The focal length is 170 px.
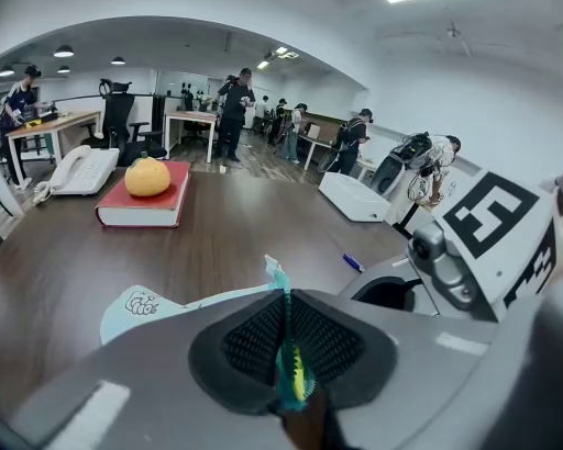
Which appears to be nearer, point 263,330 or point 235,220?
point 263,330

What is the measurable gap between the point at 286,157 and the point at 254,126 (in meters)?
2.287

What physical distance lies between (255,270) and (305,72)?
20.200 ft

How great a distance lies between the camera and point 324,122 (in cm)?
368.4

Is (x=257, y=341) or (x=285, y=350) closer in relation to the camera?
(x=257, y=341)

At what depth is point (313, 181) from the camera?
130.31 inches

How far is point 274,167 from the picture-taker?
3.378 metres

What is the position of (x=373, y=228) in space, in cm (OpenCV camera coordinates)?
(33.5, 1.8, 55.4)

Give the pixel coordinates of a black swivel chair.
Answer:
(116, 109)

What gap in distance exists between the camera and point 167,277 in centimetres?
23.2

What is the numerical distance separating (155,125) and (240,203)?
8.155ft

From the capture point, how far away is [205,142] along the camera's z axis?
137.02 inches

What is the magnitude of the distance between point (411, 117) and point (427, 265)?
3280mm

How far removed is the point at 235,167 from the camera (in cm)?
280.3

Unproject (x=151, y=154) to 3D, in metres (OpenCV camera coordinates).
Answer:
(-1.345, -0.697, 1.350)

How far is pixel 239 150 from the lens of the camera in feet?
12.264

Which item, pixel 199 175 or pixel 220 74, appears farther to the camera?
pixel 220 74

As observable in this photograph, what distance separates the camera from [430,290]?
0.095 metres
